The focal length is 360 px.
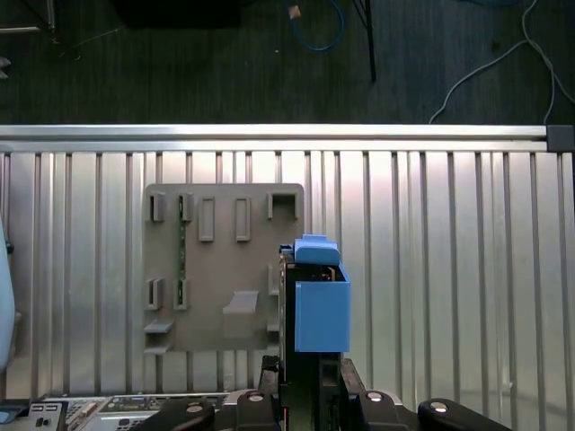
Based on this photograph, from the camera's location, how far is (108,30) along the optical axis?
1.289 metres

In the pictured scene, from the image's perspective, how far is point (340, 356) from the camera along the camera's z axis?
13.2 cm

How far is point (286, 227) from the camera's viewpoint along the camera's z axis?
0.466m

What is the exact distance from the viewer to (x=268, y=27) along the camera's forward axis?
51.42 inches

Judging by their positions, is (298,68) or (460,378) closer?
(460,378)

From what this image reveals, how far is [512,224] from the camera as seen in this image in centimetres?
48.7

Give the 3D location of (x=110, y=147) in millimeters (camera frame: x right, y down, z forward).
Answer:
(-233, -95, 465)

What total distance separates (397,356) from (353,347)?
6.1 centimetres

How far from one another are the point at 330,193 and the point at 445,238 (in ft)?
0.554

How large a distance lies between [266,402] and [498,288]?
0.477 metres

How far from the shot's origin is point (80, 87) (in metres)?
1.276

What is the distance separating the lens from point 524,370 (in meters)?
0.480

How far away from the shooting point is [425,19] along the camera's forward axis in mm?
1342

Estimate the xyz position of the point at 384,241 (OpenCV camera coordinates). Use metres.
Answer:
(0.130, 0.030, 0.479)

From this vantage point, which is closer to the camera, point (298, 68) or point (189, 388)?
point (189, 388)

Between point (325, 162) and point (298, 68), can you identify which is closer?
point (325, 162)

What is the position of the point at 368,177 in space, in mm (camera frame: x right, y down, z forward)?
(110, -57, 482)

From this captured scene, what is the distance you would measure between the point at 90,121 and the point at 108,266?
1.030m

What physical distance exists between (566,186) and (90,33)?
150.8cm

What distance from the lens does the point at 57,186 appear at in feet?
1.509

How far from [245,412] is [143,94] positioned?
138.3 cm
